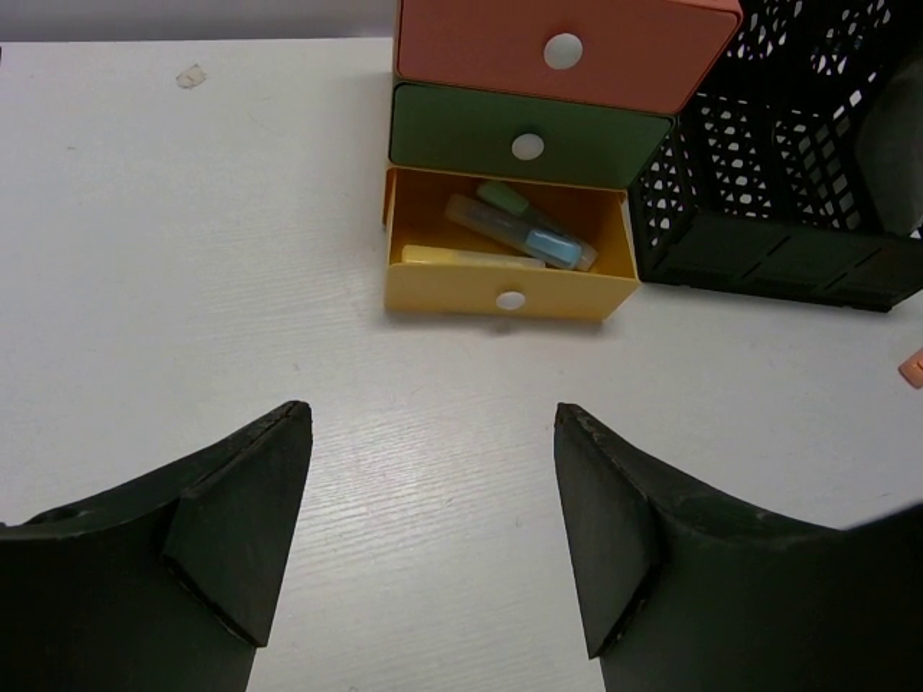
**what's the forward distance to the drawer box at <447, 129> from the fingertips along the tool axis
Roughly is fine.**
27 cm

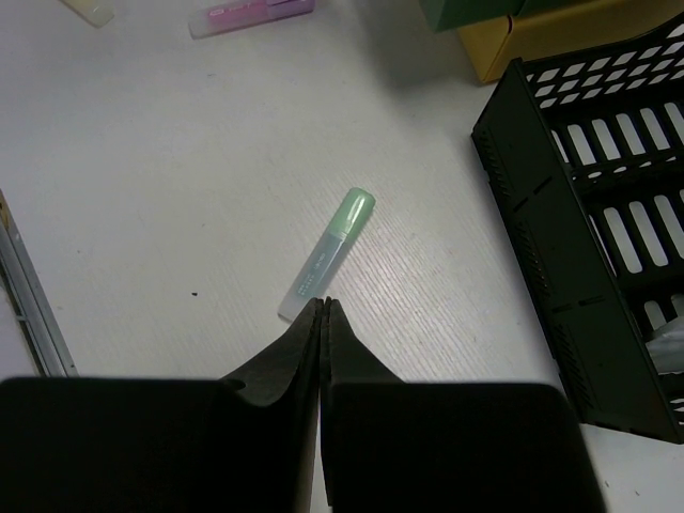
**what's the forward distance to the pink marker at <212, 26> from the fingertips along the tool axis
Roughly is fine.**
34 cm

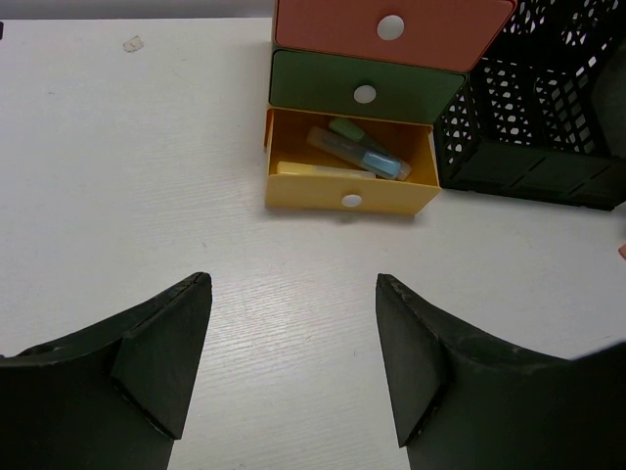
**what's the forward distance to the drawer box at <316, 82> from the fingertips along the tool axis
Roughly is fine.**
27 cm

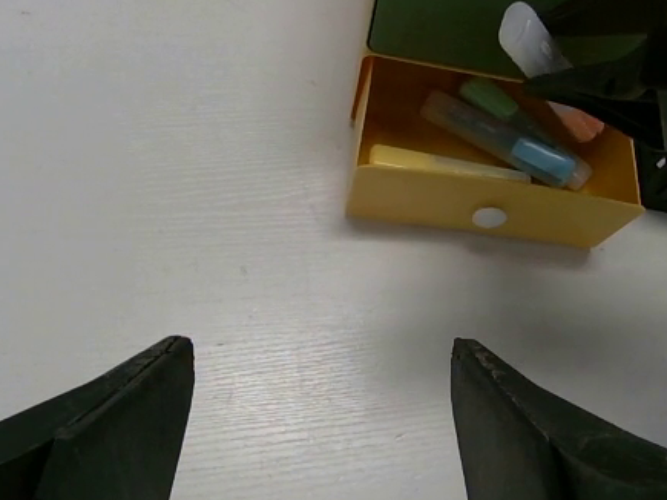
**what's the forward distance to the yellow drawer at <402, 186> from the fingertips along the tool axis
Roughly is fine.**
21 cm

